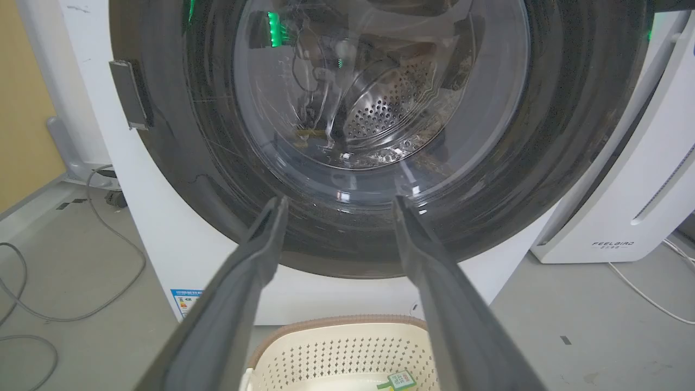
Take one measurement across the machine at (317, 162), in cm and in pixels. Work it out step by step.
Physical span ≈ 54.4 cm
Opposite edges: (113, 162), (591, 162)
Apparent span = 591 − 113 = 478 px
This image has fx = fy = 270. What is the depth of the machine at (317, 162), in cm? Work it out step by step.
Distance = focal length × physical span / apparent span = 270 × 54.4 / 478 = 30.7 cm
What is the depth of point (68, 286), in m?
0.56
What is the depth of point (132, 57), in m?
0.22
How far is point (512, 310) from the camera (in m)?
0.62
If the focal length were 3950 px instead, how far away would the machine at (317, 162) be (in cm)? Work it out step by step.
Distance = focal length × physical span / apparent span = 3950 × 54.4 / 478 = 449.5 cm
